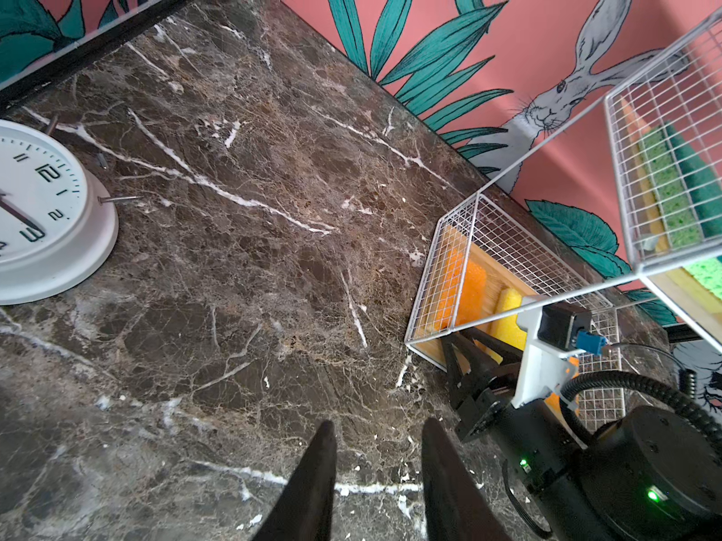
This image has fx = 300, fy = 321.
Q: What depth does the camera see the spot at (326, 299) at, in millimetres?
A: 340 millimetres
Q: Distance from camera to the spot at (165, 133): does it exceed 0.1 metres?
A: yes
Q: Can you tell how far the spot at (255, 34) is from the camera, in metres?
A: 0.415 metres
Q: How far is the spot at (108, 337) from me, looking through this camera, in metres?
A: 0.249 metres
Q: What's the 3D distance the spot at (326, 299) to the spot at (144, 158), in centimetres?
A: 21.9 centimetres
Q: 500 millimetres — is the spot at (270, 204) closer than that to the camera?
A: yes
